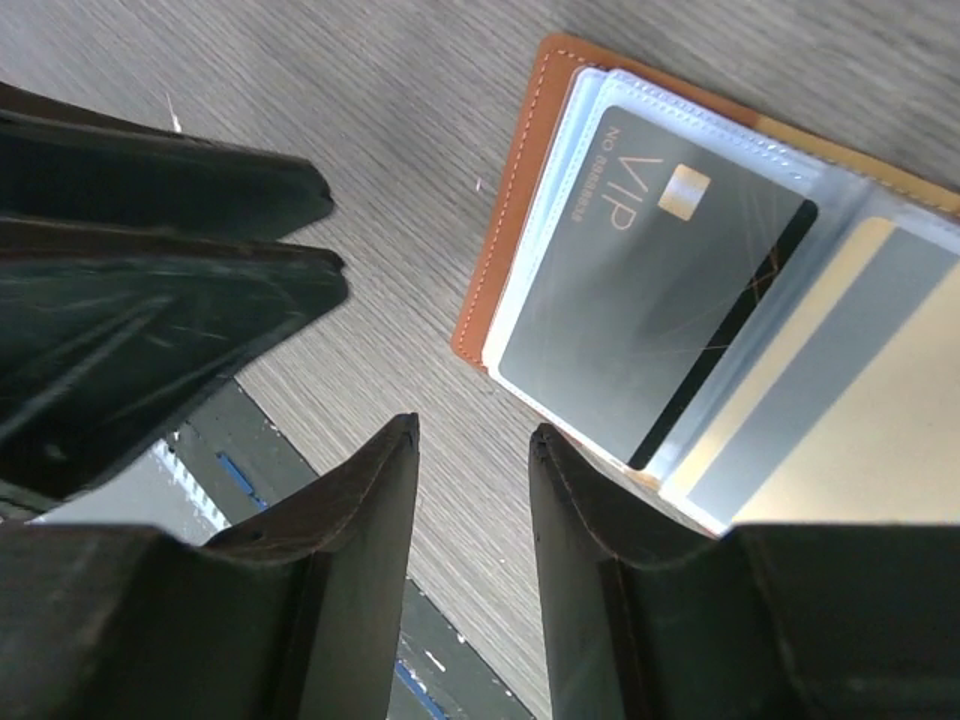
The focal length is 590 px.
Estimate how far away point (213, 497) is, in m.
0.363
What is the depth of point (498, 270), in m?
0.184
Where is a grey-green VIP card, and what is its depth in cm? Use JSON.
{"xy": [671, 240], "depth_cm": 14.1}
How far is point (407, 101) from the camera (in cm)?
18.6
